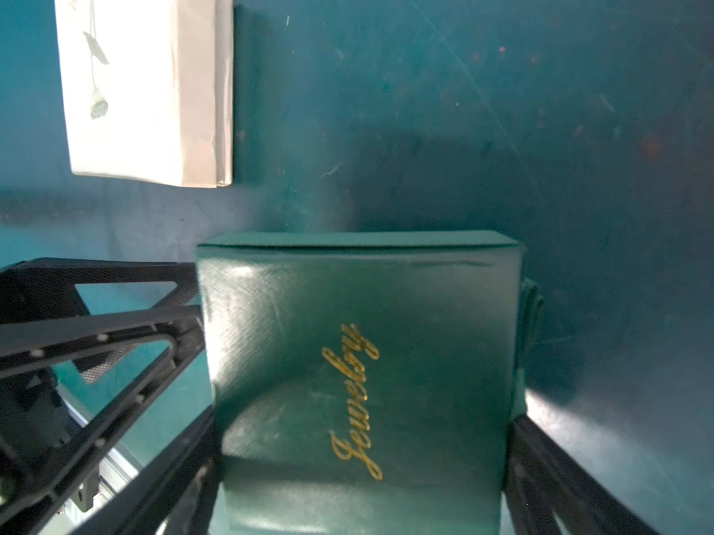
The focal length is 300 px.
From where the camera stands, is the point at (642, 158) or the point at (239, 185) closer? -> the point at (642, 158)
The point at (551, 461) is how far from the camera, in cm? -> around 7.3cm
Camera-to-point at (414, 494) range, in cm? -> around 8.5cm
